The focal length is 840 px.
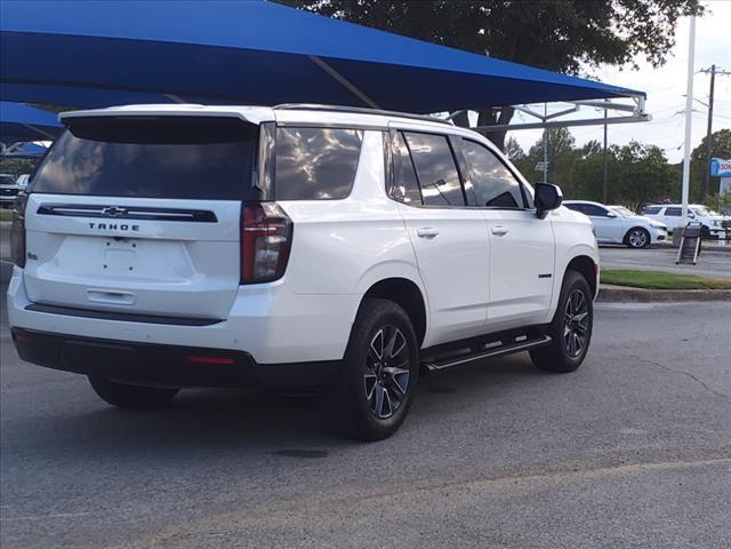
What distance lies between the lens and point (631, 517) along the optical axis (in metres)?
4.22

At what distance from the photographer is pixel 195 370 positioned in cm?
458

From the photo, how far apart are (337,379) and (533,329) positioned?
8.70 ft

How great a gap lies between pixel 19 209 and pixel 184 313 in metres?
1.43

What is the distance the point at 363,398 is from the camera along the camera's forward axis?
5.07m

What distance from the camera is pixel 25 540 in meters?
3.98

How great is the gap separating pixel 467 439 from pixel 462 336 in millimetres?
898

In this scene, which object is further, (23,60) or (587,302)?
(23,60)

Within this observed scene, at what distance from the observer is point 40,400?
6512 mm

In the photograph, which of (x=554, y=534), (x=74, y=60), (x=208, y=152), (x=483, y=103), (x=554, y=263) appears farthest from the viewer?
(x=483, y=103)

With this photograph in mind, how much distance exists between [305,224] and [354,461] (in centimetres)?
144

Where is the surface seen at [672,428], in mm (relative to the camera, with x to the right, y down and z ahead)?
(2112, 1058, 5809)

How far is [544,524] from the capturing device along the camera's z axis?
162 inches

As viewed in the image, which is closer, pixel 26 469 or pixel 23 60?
pixel 26 469

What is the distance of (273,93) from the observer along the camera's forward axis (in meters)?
15.9

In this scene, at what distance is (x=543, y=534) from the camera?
401 centimetres

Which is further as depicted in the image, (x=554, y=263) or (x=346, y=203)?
(x=554, y=263)

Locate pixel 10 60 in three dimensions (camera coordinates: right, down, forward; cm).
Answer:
(-538, -325, 1280)

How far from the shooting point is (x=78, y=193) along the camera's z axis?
4.96m

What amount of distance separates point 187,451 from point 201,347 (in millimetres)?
1016

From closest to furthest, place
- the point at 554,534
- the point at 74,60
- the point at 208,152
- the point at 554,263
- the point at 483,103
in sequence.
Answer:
the point at 554,534 → the point at 208,152 → the point at 554,263 → the point at 74,60 → the point at 483,103

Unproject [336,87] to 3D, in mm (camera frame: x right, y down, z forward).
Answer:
(-507, -3249, 14672)

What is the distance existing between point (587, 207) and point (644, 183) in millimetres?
37419
